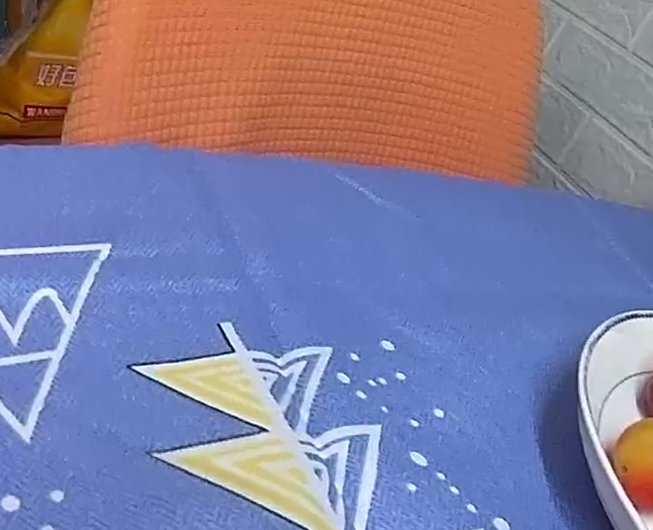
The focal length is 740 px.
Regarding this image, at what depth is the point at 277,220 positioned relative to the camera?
319 mm

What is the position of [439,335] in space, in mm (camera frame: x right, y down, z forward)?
(45, 28, 288)

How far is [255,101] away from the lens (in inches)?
18.74

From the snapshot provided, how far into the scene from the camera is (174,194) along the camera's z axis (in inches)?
12.27

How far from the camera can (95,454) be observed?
0.626ft

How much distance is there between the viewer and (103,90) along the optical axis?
1.352 feet

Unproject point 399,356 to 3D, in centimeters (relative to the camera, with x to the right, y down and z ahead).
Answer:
(2.7, 3.4, 27.0)

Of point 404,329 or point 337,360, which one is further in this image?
point 404,329

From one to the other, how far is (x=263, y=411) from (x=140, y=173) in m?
0.143

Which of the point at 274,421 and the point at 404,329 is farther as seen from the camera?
the point at 404,329

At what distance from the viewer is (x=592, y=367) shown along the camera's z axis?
25.1cm

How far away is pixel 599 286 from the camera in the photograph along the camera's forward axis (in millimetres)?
381

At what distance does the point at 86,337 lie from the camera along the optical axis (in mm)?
227

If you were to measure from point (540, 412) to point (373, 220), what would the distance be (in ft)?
0.412

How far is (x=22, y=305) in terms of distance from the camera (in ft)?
0.750

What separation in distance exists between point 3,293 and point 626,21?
2.217ft

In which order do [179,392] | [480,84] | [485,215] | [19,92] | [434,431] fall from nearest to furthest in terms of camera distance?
[179,392], [434,431], [485,215], [480,84], [19,92]

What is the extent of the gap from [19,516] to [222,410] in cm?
7.2

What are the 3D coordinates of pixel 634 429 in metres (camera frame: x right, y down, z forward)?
(0.104, 0.054, 0.231)

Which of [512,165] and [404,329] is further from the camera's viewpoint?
[512,165]

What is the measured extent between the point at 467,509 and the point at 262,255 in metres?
0.131

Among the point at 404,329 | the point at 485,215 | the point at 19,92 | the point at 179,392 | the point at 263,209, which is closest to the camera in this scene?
the point at 179,392

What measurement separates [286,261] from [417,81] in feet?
0.920
